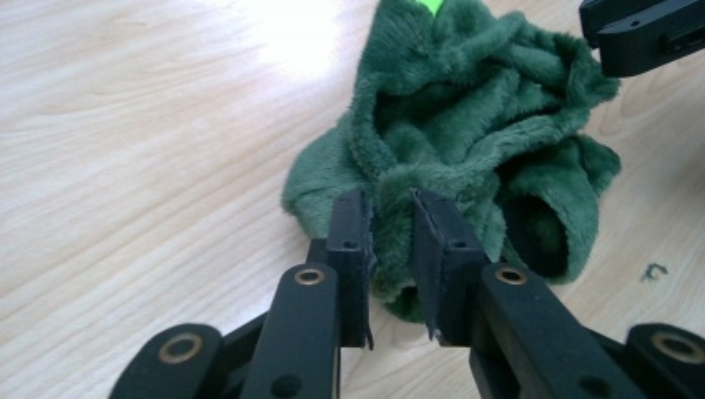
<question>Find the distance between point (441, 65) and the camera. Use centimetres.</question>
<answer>14.8</answer>
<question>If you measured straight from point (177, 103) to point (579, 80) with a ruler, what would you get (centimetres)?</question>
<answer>22.6</answer>
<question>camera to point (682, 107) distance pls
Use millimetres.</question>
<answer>261</answer>
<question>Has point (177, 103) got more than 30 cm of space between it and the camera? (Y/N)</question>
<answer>N</answer>
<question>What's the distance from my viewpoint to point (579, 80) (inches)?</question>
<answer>6.3</answer>
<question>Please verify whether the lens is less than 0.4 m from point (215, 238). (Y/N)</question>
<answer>Y</answer>
